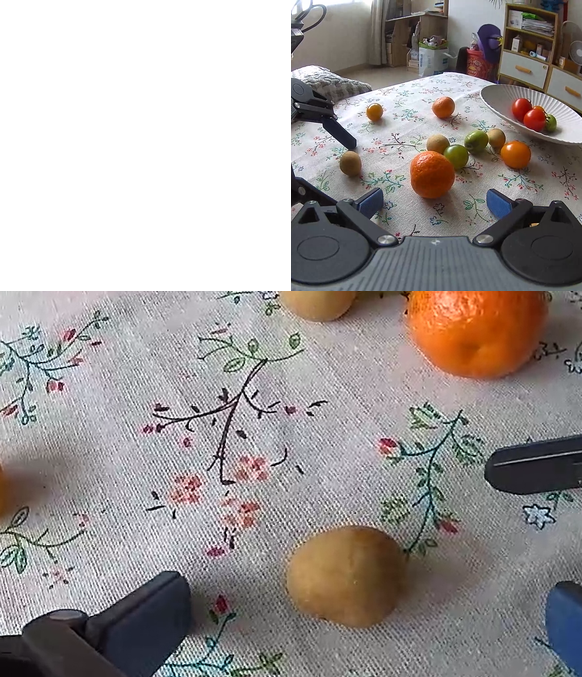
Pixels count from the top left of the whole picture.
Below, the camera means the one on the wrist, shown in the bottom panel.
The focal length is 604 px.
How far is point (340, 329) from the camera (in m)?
0.200
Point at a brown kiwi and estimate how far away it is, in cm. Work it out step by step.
Pixel: (346, 576)
Edge pixels: (284, 572), (406, 580)
Size in the image = √((406 − 284)² + (580 − 572)²) = 122 px
Physical size ≈ 2.9 cm
Depth = focal length × physical size / size in the image = 604 × 2.9 / 122 = 14.4 cm
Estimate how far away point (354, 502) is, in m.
0.166
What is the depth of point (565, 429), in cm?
18.0
